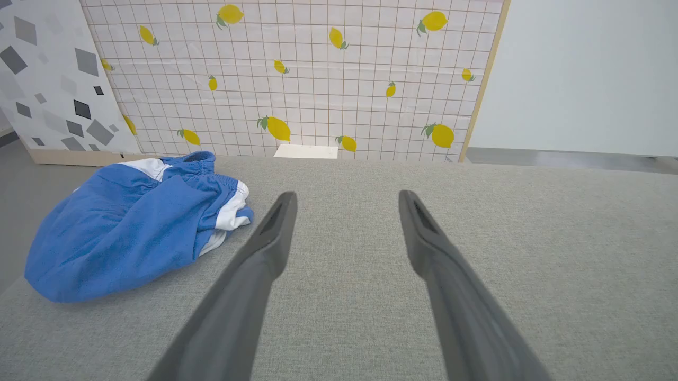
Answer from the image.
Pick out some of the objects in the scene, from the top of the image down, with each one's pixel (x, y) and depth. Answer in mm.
lemon print grid panel: [386, 81], 829 mm
blue and white cloth: [130, 225], 217 mm

